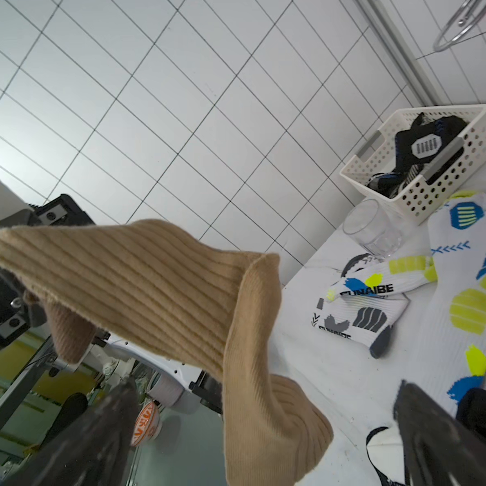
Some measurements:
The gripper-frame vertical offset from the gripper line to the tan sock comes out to sixteen millimetres up.
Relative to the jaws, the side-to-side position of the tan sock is seventy-nine millimetres left.
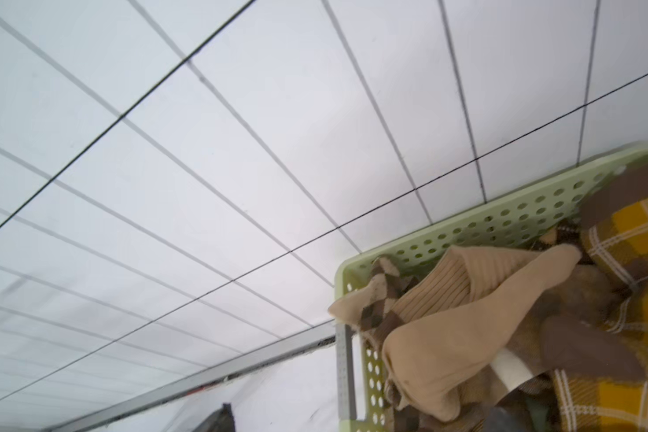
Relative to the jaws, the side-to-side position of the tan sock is sixty-one millimetres right.
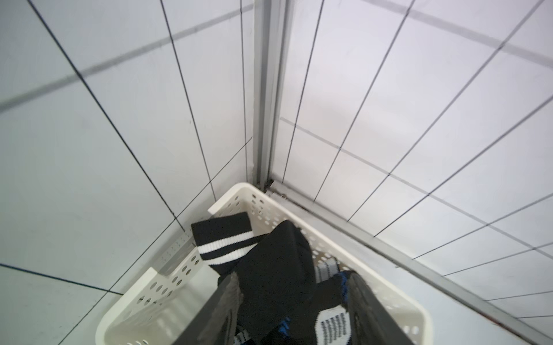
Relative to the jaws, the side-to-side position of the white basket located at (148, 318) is one hundred sixty-two millimetres left.
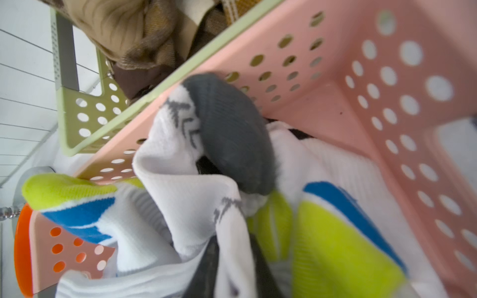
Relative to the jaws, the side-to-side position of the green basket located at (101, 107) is one hundred thirty-four millimetres left.
